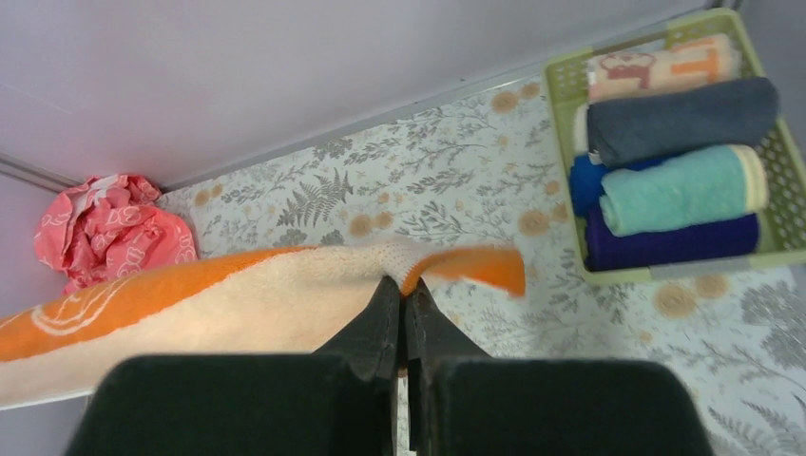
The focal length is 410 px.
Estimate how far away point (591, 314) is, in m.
0.484
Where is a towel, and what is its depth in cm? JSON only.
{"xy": [706, 187], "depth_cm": 38.0}
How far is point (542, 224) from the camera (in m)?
0.541
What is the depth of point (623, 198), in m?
0.400
